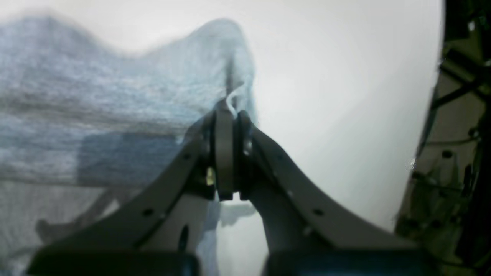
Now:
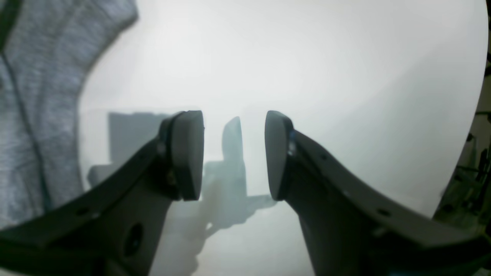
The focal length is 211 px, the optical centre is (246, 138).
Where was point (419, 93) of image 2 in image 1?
[358, 134]
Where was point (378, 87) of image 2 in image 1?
[319, 133]
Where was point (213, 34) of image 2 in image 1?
hidden
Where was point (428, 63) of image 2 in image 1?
[362, 110]
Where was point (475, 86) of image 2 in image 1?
[411, 123]
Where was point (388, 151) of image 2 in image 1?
[337, 185]
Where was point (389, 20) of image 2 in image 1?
[321, 82]
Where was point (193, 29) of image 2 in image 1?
hidden
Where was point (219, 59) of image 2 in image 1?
hidden
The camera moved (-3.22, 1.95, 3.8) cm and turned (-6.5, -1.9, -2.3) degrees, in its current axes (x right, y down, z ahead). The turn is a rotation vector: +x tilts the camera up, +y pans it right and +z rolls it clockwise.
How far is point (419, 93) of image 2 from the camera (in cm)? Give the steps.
In image 1: (358, 134)
Lens distortion: small
Without the rotation = (358, 134) rotated by (6.5, 1.9, 2.3) degrees = (369, 114)
Parallax in x = 369 − 419 = -50 px
Pixels from centre = 369 − 246 = 123 px
Depth = (focal length × move right − pixels from centre × move ahead) ÷ parallax = (211 × (-3.22) − 123 × 3.8) ÷ (-50) = (-679.42 − 467.4) ÷ (-50) = -1146.82 ÷ (-50) = 22.9 cm
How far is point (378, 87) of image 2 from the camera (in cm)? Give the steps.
In image 1: (319, 133)
Lens distortion: small
Without the rotation = (319, 133) rotated by (6.5, 1.9, 2.3) degrees = (328, 112)
Parallax in x = 328 − 378 = -50 px
Pixels from centre = 328 − 246 = 82 px
Depth = (focal length × move right − pixels from centre × move ahead) ÷ parallax = (211 × (-3.22) − 82 × 3.8) ÷ (-50) = (-679.42 − 311.6) ÷ (-50) = -991.02 ÷ (-50) = 19.8 cm
